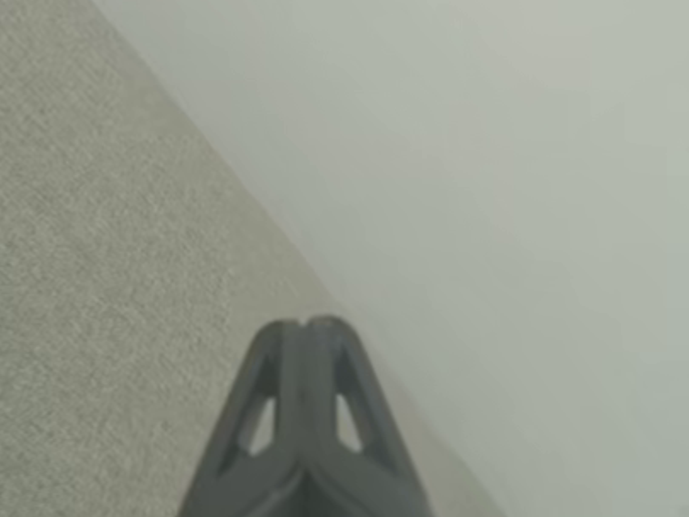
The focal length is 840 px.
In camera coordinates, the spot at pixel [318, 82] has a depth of 62.8cm.
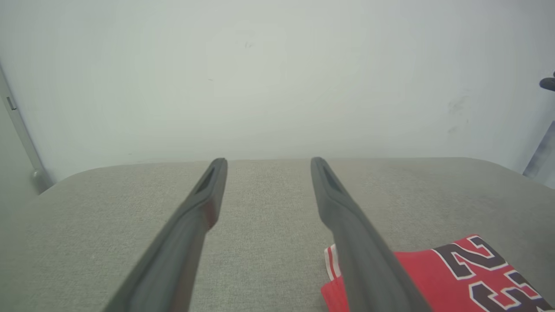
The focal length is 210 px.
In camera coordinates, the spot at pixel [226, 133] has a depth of 66.9cm.
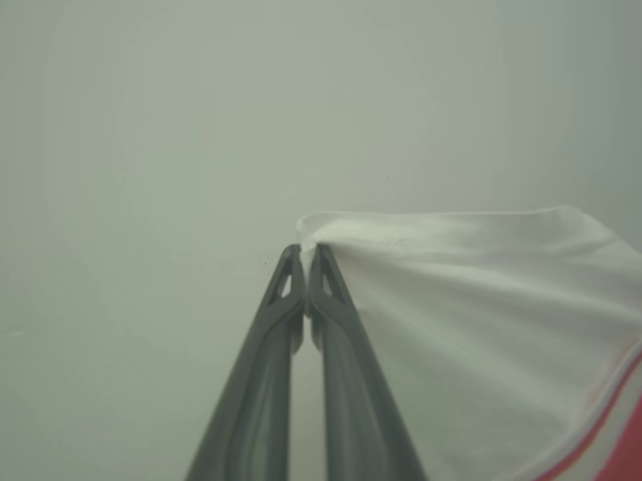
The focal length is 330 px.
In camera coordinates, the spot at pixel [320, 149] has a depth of 37.0cm.
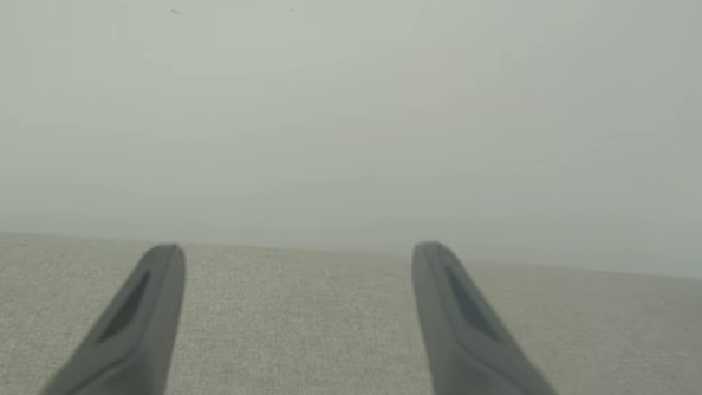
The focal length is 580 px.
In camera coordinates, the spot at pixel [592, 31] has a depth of 62.9cm.
